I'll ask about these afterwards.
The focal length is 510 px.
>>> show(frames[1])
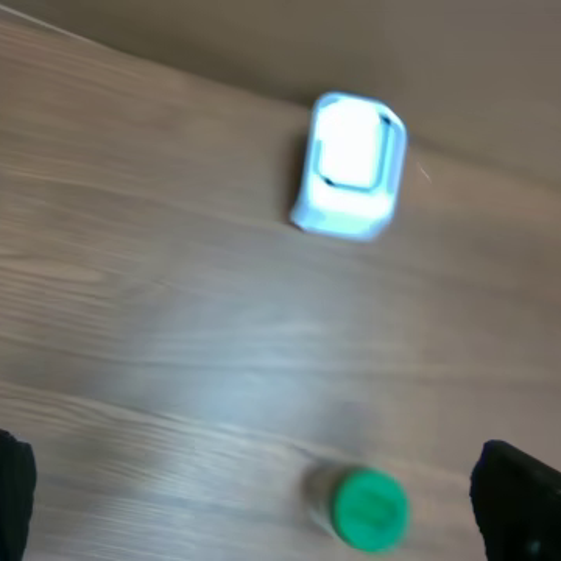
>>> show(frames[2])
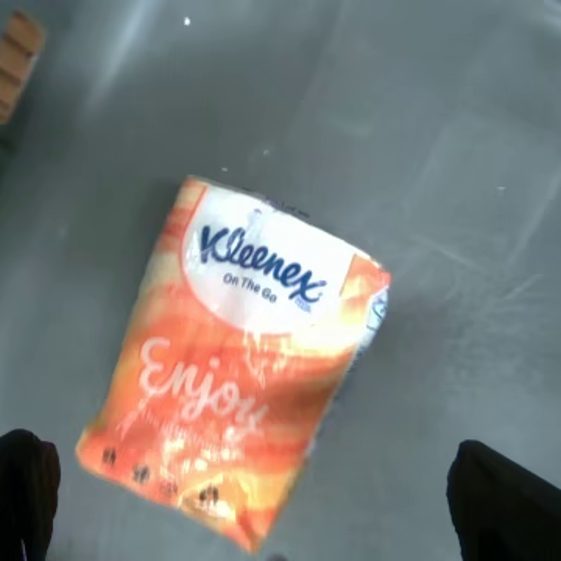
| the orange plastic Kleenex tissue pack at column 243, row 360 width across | 0.05m. |
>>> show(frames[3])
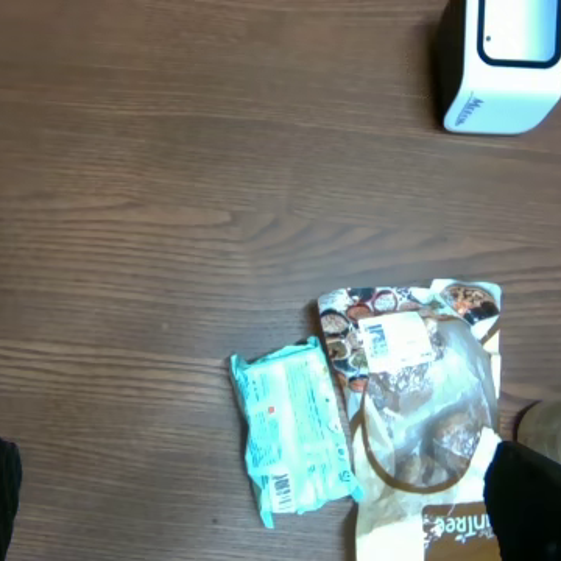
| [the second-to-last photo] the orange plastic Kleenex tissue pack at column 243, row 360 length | 0.07m. |
